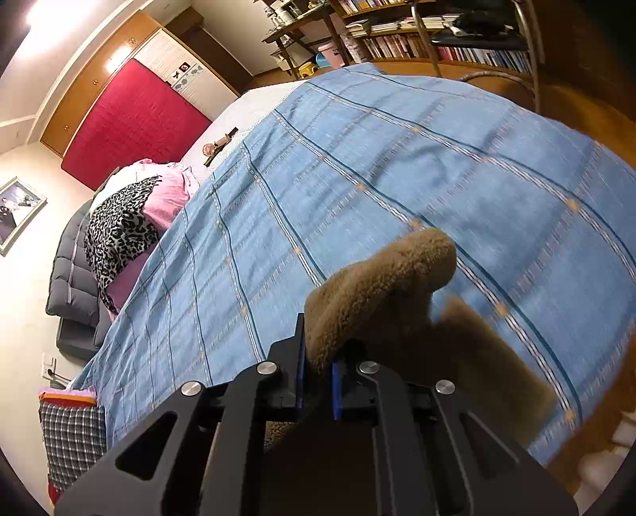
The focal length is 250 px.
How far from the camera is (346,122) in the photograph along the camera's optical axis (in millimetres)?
427

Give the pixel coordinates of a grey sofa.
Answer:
[71,278]

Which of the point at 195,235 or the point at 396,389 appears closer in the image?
the point at 396,389

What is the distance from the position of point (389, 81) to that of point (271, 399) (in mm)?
615

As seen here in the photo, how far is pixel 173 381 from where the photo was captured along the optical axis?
1.379 ft

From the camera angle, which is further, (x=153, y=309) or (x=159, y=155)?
(x=159, y=155)

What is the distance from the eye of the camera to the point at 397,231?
27.0 centimetres

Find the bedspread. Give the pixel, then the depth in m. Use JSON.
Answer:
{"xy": [357, 167], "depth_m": 0.361}

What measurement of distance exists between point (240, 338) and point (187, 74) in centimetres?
408.9

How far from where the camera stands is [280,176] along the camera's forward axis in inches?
18.99

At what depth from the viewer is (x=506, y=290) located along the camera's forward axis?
16.8 cm

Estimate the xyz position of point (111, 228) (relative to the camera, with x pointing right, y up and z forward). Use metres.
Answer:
(-1.040, 0.166, 0.922)

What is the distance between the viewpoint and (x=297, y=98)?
57.1cm

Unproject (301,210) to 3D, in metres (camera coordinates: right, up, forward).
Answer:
(-0.022, 0.081, 0.397)

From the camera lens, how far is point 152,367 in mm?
494

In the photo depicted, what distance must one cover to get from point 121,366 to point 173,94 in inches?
134.46

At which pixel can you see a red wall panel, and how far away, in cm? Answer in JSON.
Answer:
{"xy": [131, 118], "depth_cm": 219.5}

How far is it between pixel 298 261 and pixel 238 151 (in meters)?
0.456

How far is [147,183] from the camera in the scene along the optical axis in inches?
46.97

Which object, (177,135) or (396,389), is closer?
(396,389)
